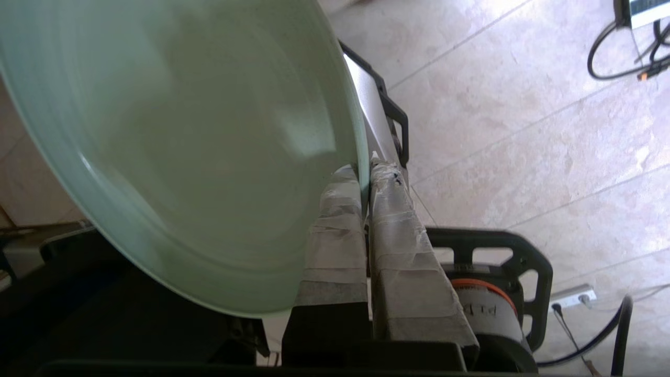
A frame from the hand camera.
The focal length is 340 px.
How far is the point at 500,235 from me, looking through this camera (cm)?
Answer: 31.7 cm.
Could you work out the distance between the point at 538,25 and the point at 574,29 (cm)?
Answer: 8.9 cm.
Distance of the point at 538,25 from the lens (cm)?
Answer: 90.1 cm.
Next, the distance between the point at 600,238 and the point at 37,272. Report lengths in cm.
Answer: 153.5 cm.
Tell me the distance from the viewpoint to the point at 600,238. Report lengths in cm.
Answer: 121.9 cm.
which is nearer, the point at 574,29 or the point at 37,272
Answer: The point at 37,272.
Tell me the distance from the viewpoint to the point at 630,166. Report lengths in cm.
Answer: 106.8 cm.
